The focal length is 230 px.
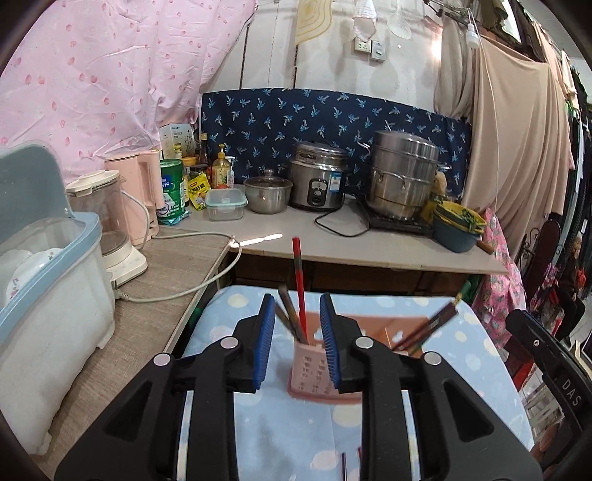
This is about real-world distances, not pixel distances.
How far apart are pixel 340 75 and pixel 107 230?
3.967 ft

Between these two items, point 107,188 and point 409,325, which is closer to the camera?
point 409,325

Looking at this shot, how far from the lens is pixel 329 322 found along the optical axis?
95 millimetres

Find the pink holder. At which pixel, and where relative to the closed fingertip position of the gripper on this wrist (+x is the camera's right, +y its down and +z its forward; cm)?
(315,374), offset (2.4, 13.7, 12.4)

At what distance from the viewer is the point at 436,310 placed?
48.1 centimetres

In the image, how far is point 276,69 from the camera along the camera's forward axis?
94.3cm

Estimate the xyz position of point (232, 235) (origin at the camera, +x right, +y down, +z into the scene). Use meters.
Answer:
(-0.177, -0.013, 0.615)

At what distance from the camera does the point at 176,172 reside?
63.2 centimetres

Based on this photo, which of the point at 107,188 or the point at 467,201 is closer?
the point at 107,188

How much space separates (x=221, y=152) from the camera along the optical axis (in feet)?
2.965

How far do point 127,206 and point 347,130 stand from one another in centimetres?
96.3

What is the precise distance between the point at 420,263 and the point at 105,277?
0.766 metres

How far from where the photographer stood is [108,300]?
0.793ft

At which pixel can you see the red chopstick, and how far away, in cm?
(298, 281), 27.1 cm

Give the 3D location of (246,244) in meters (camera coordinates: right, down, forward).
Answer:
(-0.141, 0.012, 0.636)

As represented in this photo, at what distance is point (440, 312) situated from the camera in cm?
20.5

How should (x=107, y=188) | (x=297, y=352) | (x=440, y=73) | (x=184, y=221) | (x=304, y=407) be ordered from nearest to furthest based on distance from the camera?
(x=297, y=352)
(x=304, y=407)
(x=107, y=188)
(x=184, y=221)
(x=440, y=73)

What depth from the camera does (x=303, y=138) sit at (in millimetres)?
1023

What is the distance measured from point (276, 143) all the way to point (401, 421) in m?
1.149
